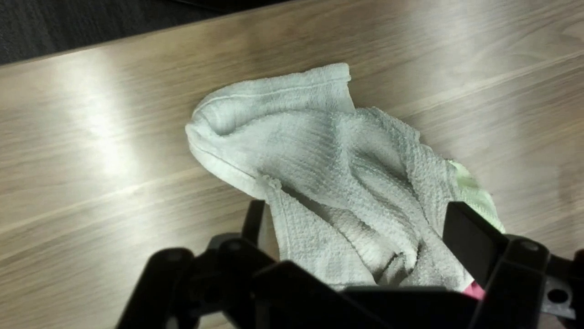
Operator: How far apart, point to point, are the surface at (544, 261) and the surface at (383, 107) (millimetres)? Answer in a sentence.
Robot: As the crow flies, the surface at (544, 261) to the surface at (383, 107) is 215 mm.
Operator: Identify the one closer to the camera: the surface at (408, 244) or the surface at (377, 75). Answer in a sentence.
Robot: Comparing how far the surface at (408, 244) and the surface at (377, 75) are from the camera, the nearer is the surface at (408, 244).
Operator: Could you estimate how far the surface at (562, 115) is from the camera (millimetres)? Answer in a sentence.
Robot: From the lens, the surface at (562, 115) is about 355 mm away.
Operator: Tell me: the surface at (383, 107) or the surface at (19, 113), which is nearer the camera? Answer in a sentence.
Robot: Checking the surface at (383, 107) against the surface at (19, 113), the one with less depth is the surface at (19, 113).
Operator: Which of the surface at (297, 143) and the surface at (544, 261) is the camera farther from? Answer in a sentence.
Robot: Between the surface at (297, 143) and the surface at (544, 261), the more distant from the lens is the surface at (297, 143).
